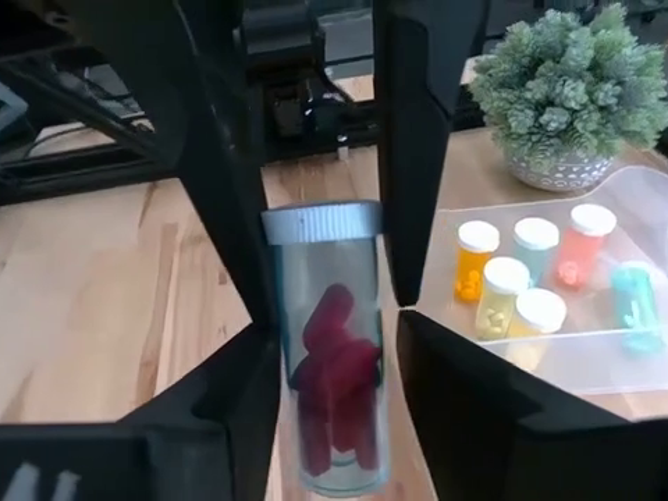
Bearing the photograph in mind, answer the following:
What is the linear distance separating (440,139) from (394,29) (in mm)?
22

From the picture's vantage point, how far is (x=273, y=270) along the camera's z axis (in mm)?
94

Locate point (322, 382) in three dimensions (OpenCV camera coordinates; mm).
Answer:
(-3, 27, 92)

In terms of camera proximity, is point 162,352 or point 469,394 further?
point 162,352

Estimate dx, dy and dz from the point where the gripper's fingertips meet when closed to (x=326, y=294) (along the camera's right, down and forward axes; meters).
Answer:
(-0.005, -0.009, -0.020)

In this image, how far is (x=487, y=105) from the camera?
399mm

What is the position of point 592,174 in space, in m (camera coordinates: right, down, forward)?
(0.222, -0.065, 0.402)

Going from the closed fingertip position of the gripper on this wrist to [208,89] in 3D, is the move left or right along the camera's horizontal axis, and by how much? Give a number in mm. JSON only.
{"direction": "left", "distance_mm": 26}

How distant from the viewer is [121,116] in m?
0.467

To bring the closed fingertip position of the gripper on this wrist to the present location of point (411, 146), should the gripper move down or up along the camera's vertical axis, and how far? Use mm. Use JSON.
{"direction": "up", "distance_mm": 38}

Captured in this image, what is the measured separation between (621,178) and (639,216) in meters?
0.038

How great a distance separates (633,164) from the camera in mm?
455

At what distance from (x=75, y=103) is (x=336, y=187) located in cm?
28.0

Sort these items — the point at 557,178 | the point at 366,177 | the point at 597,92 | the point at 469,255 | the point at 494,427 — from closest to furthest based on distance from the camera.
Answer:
the point at 494,427
the point at 469,255
the point at 597,92
the point at 557,178
the point at 366,177

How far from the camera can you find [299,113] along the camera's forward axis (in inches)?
19.11

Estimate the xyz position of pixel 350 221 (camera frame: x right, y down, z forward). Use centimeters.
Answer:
(0.3, -0.5, 8.6)

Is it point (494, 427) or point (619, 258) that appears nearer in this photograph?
point (494, 427)

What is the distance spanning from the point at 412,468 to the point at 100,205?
41.1 centimetres

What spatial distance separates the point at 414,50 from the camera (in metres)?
0.085

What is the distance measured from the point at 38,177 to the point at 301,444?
1.800 feet

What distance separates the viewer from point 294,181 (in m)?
0.483

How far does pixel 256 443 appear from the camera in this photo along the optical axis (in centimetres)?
7.4

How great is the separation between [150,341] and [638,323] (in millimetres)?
354

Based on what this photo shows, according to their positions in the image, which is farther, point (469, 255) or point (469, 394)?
point (469, 255)

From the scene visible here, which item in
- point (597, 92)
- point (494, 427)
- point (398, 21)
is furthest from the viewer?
point (597, 92)

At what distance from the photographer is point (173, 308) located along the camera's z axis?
36.9 centimetres

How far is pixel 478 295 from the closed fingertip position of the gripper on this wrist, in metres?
0.257
